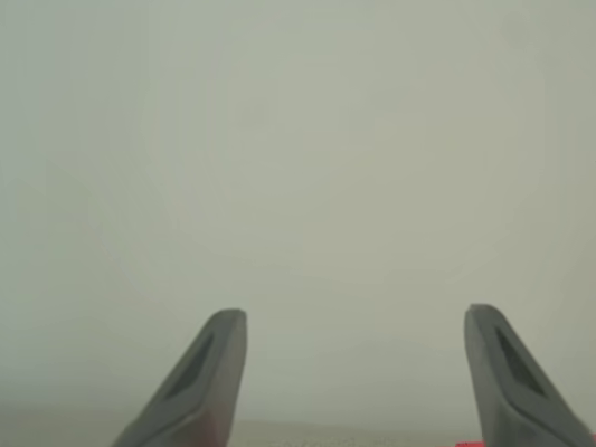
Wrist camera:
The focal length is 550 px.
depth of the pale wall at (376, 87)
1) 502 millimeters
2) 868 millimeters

1

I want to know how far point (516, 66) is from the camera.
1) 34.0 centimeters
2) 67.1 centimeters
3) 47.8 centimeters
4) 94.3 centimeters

3

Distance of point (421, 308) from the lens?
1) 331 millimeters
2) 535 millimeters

2

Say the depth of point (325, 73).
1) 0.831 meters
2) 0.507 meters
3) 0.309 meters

2

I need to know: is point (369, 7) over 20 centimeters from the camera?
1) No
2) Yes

2

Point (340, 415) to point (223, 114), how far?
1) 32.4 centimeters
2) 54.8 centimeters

1

